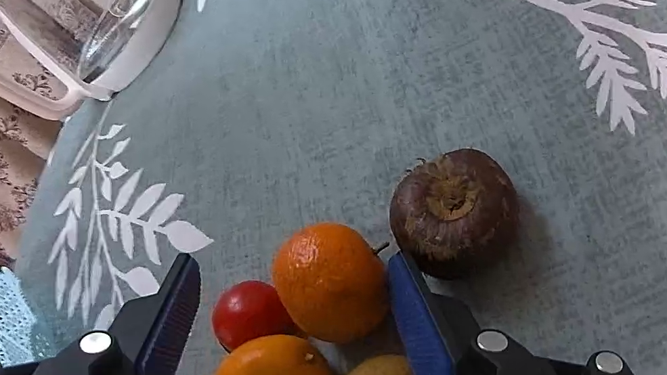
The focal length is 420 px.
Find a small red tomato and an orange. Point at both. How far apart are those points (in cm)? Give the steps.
Small red tomato: pixel (248, 311), depth ≈ 14.4 cm
Orange: pixel (328, 274), depth ≈ 11.8 cm
Difference in the image plane ≈ 3.4 cm
Depth difference = 14.4 − 11.8 = 2.6 cm
Straight-line distance = √(difference in the image plane² + depth difference²) = √(3.4² + 2.6²) = 4.3 cm
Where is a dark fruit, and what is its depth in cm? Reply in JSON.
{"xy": [456, 207], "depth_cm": 11.3}
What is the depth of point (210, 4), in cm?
34.1
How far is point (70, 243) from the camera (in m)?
0.304
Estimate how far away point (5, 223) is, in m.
1.068
